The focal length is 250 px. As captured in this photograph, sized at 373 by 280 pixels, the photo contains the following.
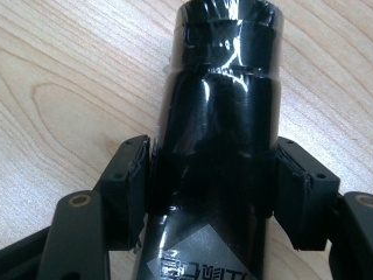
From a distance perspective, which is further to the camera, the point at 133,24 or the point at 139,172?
the point at 133,24

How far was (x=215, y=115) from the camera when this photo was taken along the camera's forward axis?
7.4cm

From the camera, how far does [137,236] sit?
77 mm

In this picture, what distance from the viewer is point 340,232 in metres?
0.064

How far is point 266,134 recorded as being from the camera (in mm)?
77

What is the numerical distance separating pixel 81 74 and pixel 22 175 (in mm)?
52

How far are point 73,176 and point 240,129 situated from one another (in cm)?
7.7

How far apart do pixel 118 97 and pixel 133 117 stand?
1.1 centimetres

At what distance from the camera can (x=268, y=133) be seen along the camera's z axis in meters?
0.078

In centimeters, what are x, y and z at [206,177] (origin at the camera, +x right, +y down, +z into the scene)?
(0.6, 1.1, 7.5)

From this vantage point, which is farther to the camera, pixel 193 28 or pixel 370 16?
pixel 370 16

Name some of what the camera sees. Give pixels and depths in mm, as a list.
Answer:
- black bottle (218, 117): 74 mm

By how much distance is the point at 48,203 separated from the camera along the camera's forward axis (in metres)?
0.110

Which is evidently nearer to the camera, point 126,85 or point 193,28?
point 193,28

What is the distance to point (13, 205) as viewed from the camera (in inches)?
4.33

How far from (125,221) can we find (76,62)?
0.259 ft

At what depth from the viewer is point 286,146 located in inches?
3.42

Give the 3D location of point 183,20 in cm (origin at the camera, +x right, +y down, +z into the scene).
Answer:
(-0.1, -3.7, 7.7)
